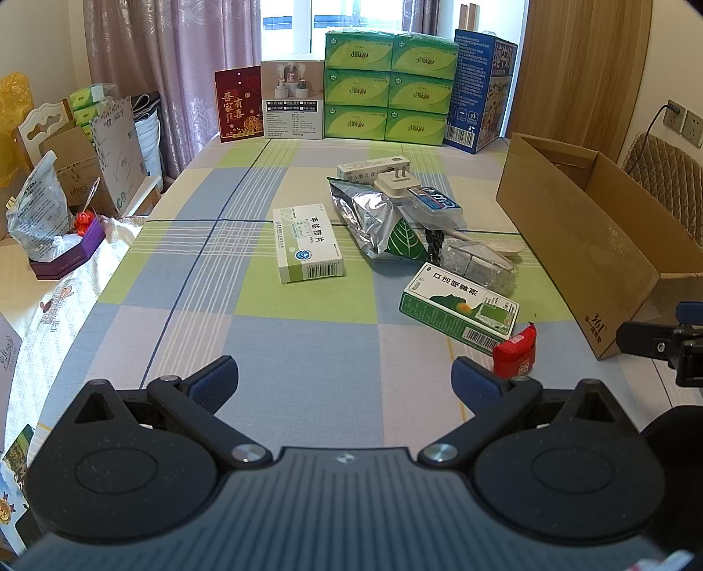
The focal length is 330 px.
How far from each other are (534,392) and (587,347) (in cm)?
31.6

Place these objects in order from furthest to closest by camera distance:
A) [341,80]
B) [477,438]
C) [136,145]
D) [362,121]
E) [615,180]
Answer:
1. [136,145]
2. [362,121]
3. [341,80]
4. [615,180]
5. [477,438]

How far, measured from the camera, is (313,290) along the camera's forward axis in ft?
1.154

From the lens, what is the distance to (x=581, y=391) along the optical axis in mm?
73

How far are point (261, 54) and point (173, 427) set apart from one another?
5.357ft

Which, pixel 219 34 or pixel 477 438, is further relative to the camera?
pixel 219 34

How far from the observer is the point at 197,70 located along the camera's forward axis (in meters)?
1.229

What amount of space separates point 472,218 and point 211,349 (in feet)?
1.324

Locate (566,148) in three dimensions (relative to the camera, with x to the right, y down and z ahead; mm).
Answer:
(379, -227, 438)

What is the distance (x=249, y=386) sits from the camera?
0.264 m

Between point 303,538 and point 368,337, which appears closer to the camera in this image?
point 303,538

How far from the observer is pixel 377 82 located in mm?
572

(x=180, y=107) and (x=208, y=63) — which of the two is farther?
(x=180, y=107)

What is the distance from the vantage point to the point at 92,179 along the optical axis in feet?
2.761

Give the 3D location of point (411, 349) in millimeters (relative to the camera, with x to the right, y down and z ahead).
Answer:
(62, 65, 301)

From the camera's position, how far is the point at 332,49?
20.47 inches

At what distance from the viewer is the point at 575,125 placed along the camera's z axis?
724mm

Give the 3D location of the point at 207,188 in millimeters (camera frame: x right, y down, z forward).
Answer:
(-234, -156, 507)

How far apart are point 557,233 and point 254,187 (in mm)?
456

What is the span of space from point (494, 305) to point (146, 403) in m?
0.304

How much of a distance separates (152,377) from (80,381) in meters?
0.092

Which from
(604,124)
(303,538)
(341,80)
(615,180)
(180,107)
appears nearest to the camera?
(303,538)

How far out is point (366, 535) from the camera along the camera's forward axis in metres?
0.040
